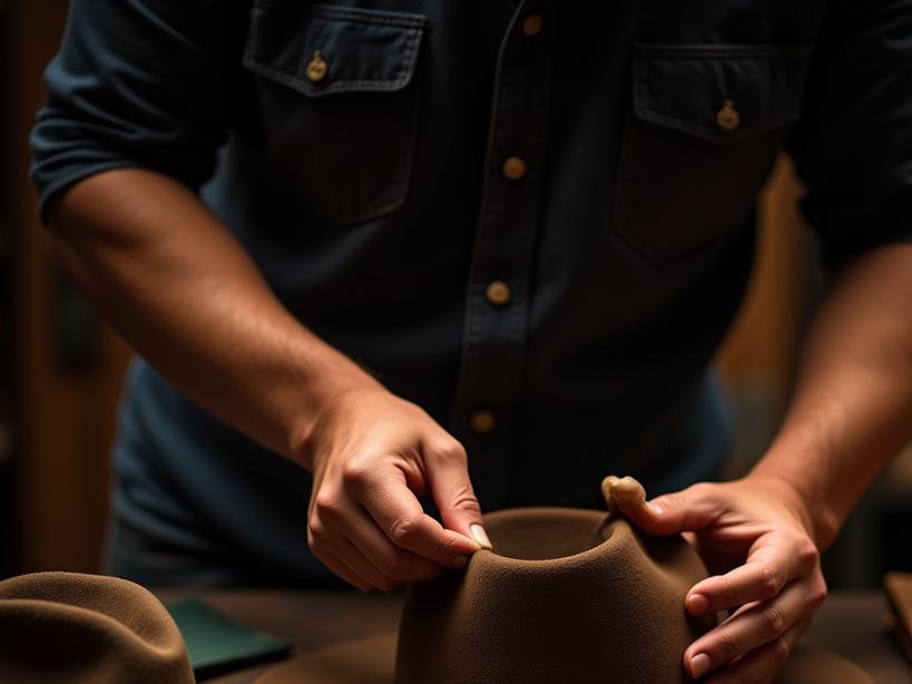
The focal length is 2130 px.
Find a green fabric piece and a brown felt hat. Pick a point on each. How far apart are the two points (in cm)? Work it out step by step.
Green fabric piece: at (222, 638), depth ≈ 138.8 cm
Brown felt hat: at (548, 671), depth ≈ 118.7 cm
Difference across the image ≈ 21.5 cm
Depth difference = 138.8 - 118.7 = 20.1 cm
Total distance = √(difference across the image² + depth difference²) = √(21.5² + 20.1²) = 29.4 cm
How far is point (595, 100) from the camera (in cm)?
143.1
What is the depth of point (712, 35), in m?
1.433
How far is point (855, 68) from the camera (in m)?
1.465
